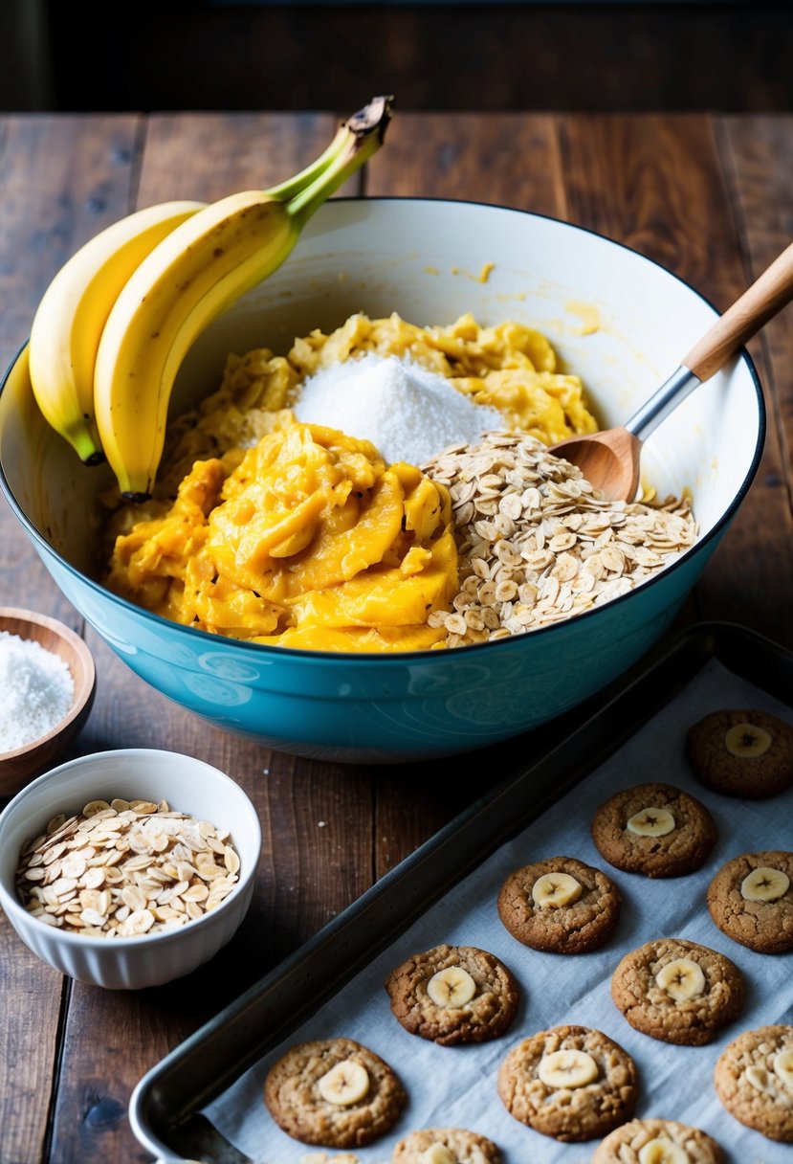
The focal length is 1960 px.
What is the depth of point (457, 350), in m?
0.917
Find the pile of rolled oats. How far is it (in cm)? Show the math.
Position in the image: (543, 538)
Edges: (457, 535), (692, 543)
Size in the image = sqrt((692 - 457)^2 + (543 - 535)^2) = 235 px
Actual size: about 9.7 cm
Distance = focal length * actual size / size in the image = 1960 * 9.7 / 235 = 80.9 cm
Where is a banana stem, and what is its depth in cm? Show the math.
Position in the image: (344, 157)
Edges: (296, 218), (391, 98)
Size in the image = sqrt((391 - 296)^2 + (218 - 98)^2) = 153 px
Actual size: about 6.9 cm
Distance = focal length * actual size / size in the image = 1960 * 6.9 / 153 = 88.4 cm
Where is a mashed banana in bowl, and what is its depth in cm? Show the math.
Position in the image: (351, 505)
Edges: (109, 551), (686, 505)
Size in the image = sqrt((686 - 109)^2 + (551 - 505)^2) = 579 px
Actual size: about 24.0 cm
Distance = focal length * actual size / size in the image = 1960 * 24.0 / 579 = 81.2 cm
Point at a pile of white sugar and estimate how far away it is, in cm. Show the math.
Position in the image: (394, 406)
Edges: (301, 390), (503, 427)
Size in the image = sqrt((503 - 301)^2 + (427 - 390)^2) = 205 px
Actual size: about 9.1 cm
Distance = focal length * actual size / size in the image = 1960 * 9.1 / 205 = 87.0 cm
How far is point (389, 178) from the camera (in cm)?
114.6
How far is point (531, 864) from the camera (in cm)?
77.4
